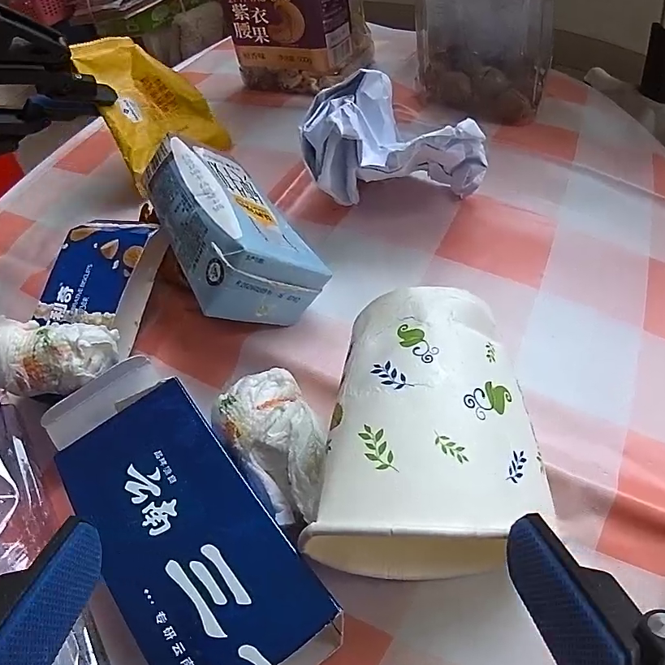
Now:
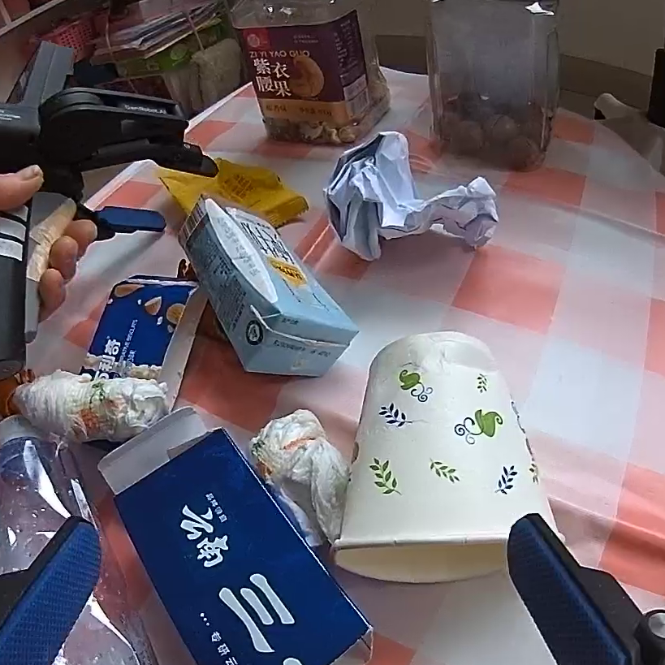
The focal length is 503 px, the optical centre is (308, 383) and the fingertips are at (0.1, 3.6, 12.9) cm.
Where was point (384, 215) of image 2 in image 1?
[364, 154]
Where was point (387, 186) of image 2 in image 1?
[368, 126]
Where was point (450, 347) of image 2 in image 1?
[456, 305]
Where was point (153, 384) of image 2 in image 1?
[102, 329]
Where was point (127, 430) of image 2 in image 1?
[72, 381]
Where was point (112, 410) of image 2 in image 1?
[56, 358]
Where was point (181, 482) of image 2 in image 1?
[127, 438]
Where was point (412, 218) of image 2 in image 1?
[393, 157]
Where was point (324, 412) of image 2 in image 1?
[298, 367]
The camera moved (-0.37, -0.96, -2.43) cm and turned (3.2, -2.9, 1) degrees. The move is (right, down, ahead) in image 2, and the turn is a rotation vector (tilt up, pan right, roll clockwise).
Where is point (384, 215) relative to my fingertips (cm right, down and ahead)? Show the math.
In image 1: (364, 154)
Lens distortion: too large to triangulate
Depth ≈ 24.7 cm
Right of the camera ≈ 3.9 cm
Down from the camera ≈ -8.7 cm
From the fingertips = (right, down, depth) - fingertips = (3.9, -8.7, 24.7) - (0.1, 3.6, 12.9) = (3.8, -12.3, 11.8) cm
Is that point where the fingertips would close? no
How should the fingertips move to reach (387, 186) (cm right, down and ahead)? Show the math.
In image 1: (368, 126)
Lens distortion: too large to triangulate
Depth ≈ 25.8 cm
Right of the camera ≈ 4.4 cm
Down from the camera ≈ -10.8 cm
From the fingertips = (right, down, depth) - fingertips = (4.4, -10.8, 25.8) - (0.1, 3.6, 12.9) = (4.3, -14.4, 12.9) cm
Is that point where the fingertips would close? no
